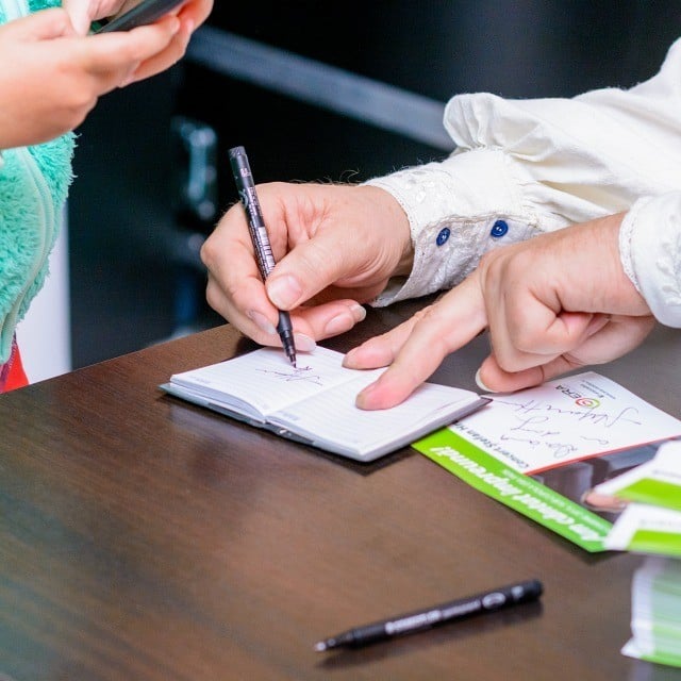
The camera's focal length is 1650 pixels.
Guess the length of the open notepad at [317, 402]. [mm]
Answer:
180
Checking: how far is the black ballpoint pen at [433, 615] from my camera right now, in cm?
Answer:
75.9
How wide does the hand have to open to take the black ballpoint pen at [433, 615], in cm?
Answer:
0.9
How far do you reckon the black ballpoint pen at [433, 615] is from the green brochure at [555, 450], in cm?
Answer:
16.6
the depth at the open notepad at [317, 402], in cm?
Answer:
94.1
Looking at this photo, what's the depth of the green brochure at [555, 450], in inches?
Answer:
35.3
